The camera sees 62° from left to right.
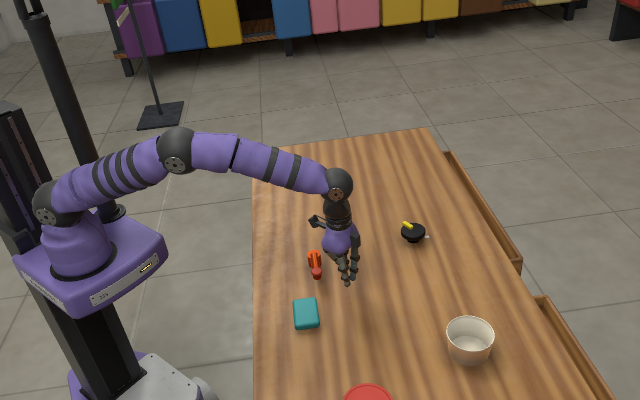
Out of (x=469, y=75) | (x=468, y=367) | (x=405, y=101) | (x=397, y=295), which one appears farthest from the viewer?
(x=469, y=75)

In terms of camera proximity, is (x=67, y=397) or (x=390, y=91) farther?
(x=390, y=91)

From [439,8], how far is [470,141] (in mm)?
1915

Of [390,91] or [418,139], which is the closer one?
[418,139]

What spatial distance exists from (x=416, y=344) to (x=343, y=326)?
0.173 metres

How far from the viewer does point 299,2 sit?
4710 millimetres

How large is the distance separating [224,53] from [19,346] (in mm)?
3787

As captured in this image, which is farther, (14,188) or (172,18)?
(172,18)

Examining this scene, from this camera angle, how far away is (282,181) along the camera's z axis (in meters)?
1.108

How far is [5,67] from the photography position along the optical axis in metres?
5.777

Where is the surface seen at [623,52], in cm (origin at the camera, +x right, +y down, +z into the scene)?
(255.4, -124.1, 452.2)

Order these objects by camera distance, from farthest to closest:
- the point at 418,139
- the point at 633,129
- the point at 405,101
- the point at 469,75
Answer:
the point at 469,75, the point at 405,101, the point at 633,129, the point at 418,139

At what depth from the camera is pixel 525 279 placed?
7.973 ft

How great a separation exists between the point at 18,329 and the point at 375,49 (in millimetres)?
3882

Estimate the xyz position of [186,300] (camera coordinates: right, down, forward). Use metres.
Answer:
(-0.627, 0.472, 2.523)

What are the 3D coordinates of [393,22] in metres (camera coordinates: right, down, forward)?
(0.668, -1.614, 4.886)

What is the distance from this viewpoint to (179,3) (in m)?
4.632

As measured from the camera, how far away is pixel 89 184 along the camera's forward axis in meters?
1.153

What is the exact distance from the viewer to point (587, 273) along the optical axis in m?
2.425

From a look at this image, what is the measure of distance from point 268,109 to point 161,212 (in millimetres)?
1431

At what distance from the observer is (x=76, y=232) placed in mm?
1265

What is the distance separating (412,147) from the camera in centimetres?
192.3

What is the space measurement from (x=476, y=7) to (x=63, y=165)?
12.272 ft
